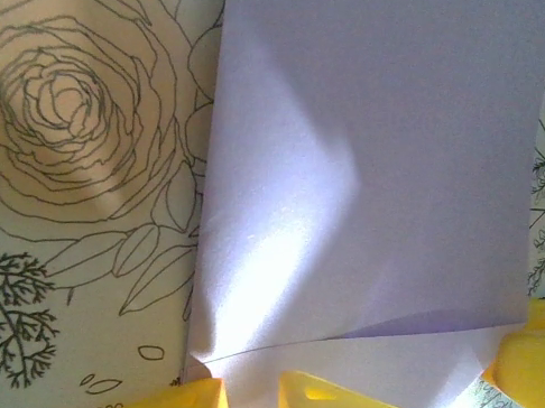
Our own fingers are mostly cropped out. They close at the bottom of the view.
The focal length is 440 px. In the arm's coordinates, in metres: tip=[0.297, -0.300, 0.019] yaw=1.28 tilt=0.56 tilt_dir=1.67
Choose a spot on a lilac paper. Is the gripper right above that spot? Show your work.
Lilac paper: at (366, 212)
Where the gripper would land: (244, 388)
Offset right in the picture: about 0.031 m
Offset up in the picture: about 0.036 m
Picture right, in the arm's axes = (cos(yaw), sin(yaw)) = (cos(1.28), sin(1.28)) = (0.287, 0.958)
Picture up, in the arm's axes = (-sin(yaw), cos(yaw)) = (-0.958, 0.287)
Move = offset right * picture right + offset up * picture up = 0.031 * (0.287, 0.958) + 0.036 * (-0.958, 0.287) = (-0.026, 0.040) m
Target = tip + move = (0.297, -0.300) + (-0.026, 0.040) = (0.271, -0.260) m
Length of the move = sqrt((-0.026)^2 + 0.040^2) = 0.048 m
Lined up (within 0.02 m)? 0.048 >= 0.02, so no
